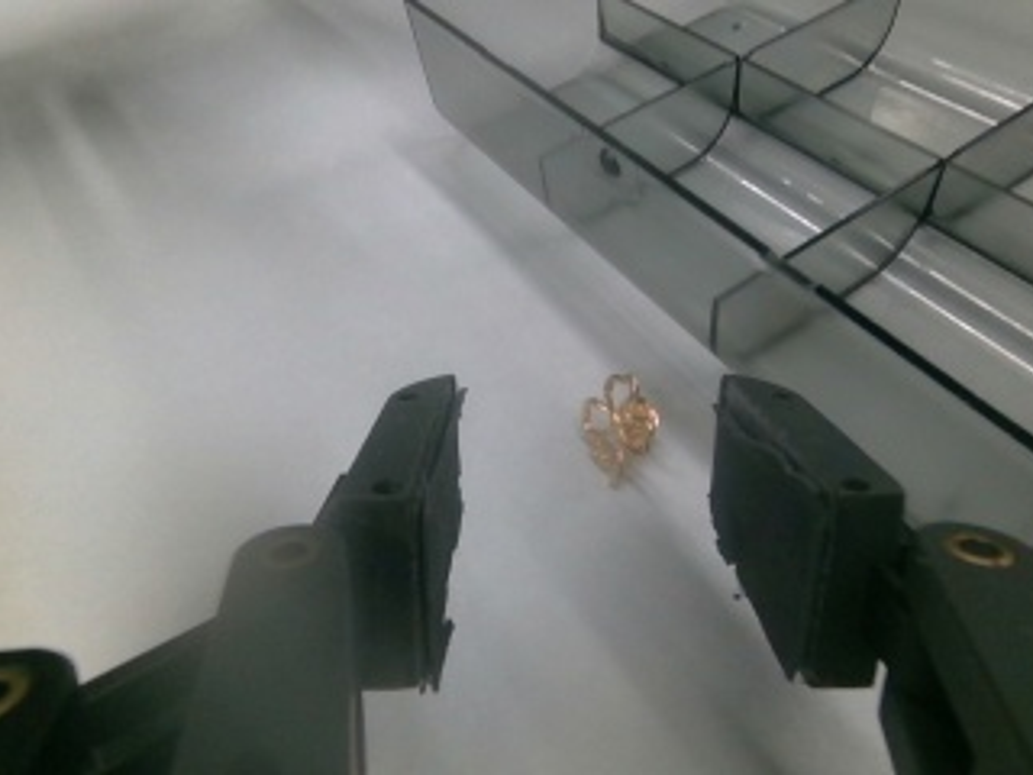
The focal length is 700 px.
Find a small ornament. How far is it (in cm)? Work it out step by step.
Location: (621, 424)
Opposite edges: (592, 450), (645, 397)
Size in the image = √((645 - 592)² + (450 - 397)²) = 75 px
Physical size ≈ 1.5 cm
Distance from the camera = focal length · physical size / size in the image = 700 · 1.5 / 75 = 14.0 cm
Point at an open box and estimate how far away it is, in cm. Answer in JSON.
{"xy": [876, 243], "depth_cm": 14.6}
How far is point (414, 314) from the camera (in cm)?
17.3
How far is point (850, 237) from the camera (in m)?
0.138
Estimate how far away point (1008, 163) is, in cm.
15.6
